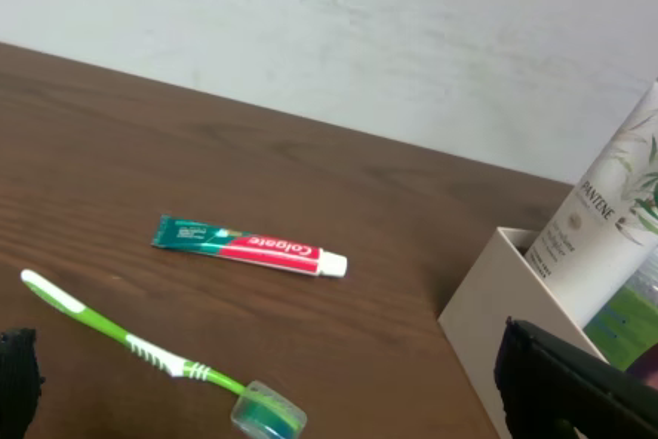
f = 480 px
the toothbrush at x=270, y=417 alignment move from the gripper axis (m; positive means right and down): 0.007, 0.151
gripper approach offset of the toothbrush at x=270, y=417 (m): 0.100
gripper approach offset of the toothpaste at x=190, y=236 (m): 0.235
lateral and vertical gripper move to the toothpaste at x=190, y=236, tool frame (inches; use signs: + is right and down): -2.0, 5.0
